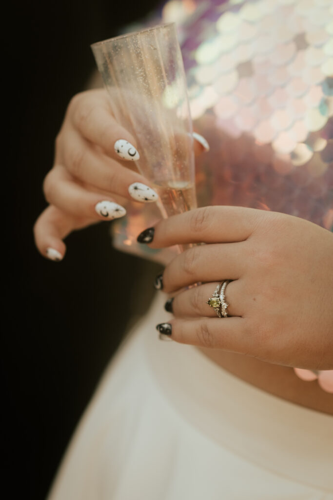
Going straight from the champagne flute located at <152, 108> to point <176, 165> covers 40 mm.
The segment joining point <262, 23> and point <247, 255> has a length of 213 mm.
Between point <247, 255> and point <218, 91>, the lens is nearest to point <247, 255>.
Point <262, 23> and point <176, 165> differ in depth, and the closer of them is point <176, 165>.
